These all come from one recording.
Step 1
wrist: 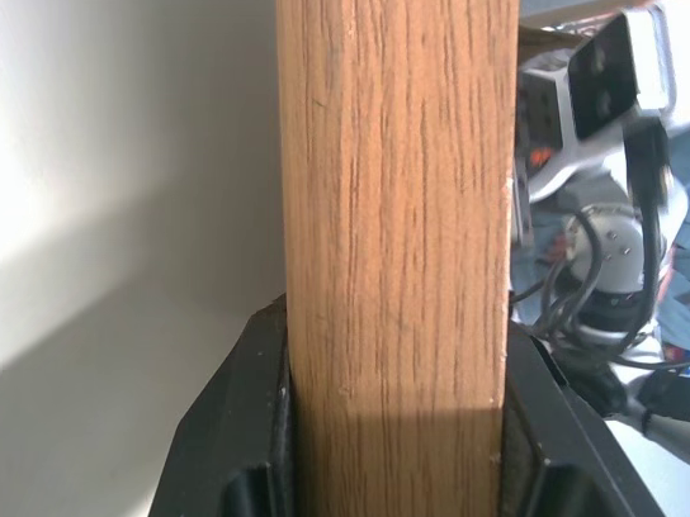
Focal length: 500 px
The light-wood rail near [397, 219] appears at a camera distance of 6 centimetres.
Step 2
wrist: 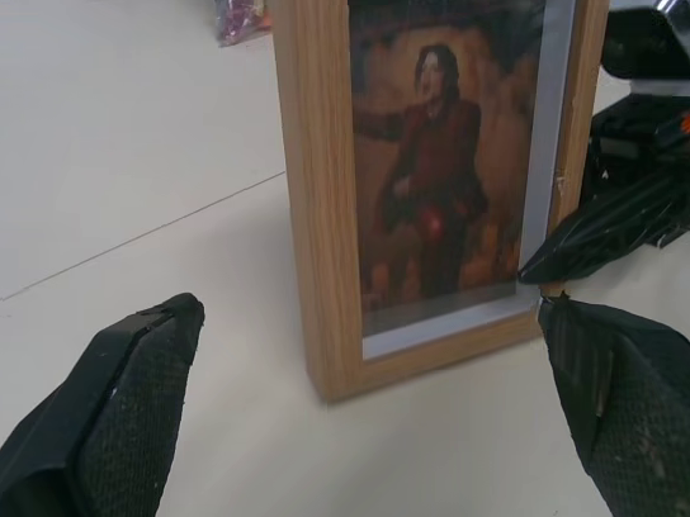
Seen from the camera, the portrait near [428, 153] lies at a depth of 19 centimetres.
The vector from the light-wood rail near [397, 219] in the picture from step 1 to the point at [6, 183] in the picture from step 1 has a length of 8 centimetres.
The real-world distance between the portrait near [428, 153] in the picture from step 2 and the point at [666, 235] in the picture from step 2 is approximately 12 centimetres.
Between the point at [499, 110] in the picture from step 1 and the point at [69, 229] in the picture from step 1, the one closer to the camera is the point at [499, 110] in the picture from step 1.
